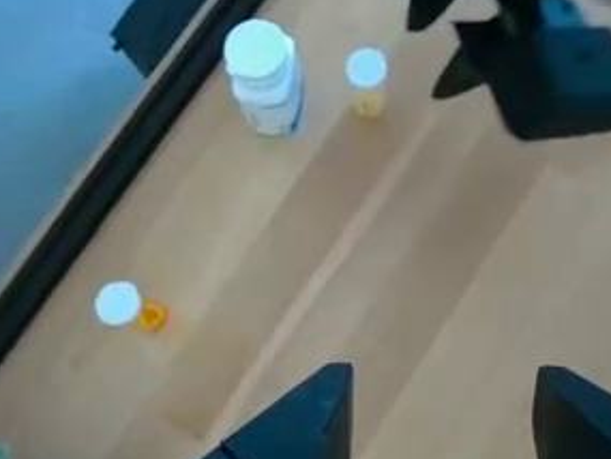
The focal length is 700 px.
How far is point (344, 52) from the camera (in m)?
0.510
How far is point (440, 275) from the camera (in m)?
0.481
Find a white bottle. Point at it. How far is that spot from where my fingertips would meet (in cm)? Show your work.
Where the fingertips would meet: at (446, 400), depth ≈ 11.0 cm
White bottle: at (260, 48), depth ≈ 42.3 cm
Forward = object depth - fingertip depth = 42.3 - 11.0 = 31.3 cm
Right of the fingertips ≈ -8.4 cm
Down from the fingertips ≈ -16.0 cm
Total distance = sqrt(forward^2 + right^2 + down^2) = sqrt(31.3^2 + (-8.4)^2 + (-16.0)^2) = 36.1 cm
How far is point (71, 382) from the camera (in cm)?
46.5
